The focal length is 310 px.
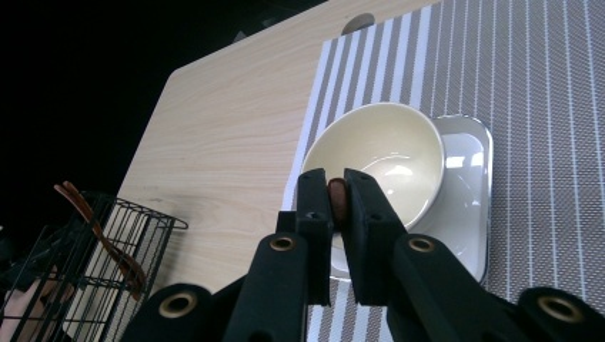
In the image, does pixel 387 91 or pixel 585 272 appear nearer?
pixel 585 272

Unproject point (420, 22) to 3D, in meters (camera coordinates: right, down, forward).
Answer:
(0.136, -0.171, 0.355)

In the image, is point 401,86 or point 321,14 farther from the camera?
point 321,14

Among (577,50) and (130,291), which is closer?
(577,50)

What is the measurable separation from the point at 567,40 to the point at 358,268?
0.297 metres

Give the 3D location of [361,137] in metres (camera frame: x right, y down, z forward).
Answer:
(0.054, -0.030, 0.280)

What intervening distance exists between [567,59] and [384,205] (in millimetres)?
270

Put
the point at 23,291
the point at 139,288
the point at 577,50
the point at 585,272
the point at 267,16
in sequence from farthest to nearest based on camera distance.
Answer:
the point at 267,16 → the point at 23,291 → the point at 139,288 → the point at 577,50 → the point at 585,272

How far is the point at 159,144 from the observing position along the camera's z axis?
660 millimetres

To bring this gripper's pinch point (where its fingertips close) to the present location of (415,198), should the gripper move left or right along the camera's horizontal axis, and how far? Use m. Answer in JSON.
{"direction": "right", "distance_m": 0.088}

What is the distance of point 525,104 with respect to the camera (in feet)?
0.825

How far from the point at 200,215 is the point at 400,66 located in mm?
341

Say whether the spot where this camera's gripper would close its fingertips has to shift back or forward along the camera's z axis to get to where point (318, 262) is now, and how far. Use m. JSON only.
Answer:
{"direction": "back", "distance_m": 0.035}

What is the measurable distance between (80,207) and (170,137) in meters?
0.283

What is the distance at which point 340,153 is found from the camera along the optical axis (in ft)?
0.941

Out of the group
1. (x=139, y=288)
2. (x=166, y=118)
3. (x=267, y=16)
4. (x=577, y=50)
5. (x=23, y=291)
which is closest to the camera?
(x=577, y=50)

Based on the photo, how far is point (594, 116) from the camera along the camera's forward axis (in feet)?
0.724

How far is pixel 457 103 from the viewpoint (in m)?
0.288

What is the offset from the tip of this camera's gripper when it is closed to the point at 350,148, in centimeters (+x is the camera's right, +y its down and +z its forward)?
(3.6, -2.7, 17.4)

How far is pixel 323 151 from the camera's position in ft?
0.925

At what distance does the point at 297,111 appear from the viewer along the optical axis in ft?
1.389

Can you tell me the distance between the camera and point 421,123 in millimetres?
230

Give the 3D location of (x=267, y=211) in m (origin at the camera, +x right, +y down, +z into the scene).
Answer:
(-0.042, 0.050, 0.381)

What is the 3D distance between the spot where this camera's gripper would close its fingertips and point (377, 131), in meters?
0.175

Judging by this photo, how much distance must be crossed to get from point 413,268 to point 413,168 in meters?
0.226

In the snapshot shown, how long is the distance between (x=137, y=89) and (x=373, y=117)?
1036mm

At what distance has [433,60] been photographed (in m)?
0.324
